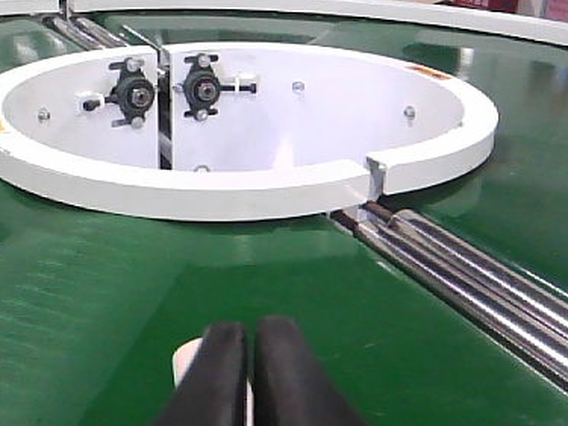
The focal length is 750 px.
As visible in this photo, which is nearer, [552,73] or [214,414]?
[214,414]

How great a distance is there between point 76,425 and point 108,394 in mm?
31

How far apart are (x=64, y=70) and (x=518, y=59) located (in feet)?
2.608

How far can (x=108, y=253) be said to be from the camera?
612 mm

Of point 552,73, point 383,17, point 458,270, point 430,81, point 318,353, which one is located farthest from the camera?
point 383,17

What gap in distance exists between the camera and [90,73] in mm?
1048

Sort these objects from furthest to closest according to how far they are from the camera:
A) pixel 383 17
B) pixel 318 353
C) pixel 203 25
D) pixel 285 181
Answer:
pixel 383 17, pixel 203 25, pixel 285 181, pixel 318 353

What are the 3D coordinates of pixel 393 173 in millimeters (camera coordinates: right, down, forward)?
(105, -38, 726)

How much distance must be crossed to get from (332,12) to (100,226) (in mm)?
1141

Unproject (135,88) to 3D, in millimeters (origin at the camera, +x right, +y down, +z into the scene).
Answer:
(-217, -182, 1084)

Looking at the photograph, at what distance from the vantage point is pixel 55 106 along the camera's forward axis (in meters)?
0.999

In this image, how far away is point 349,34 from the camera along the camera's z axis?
4.933 feet

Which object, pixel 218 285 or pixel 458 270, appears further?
pixel 458 270

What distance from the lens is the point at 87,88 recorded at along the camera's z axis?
104.6 centimetres

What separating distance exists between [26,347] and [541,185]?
55.6 centimetres

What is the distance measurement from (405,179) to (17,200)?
371 millimetres

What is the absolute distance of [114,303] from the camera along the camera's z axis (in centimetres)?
54.8

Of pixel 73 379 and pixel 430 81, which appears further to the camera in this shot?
pixel 430 81

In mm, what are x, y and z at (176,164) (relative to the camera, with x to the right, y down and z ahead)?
(-173, -78, 1199)

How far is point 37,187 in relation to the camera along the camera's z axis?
692 mm

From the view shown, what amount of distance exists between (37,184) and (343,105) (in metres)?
0.579

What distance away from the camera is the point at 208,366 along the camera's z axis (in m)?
0.107

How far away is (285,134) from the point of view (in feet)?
3.900
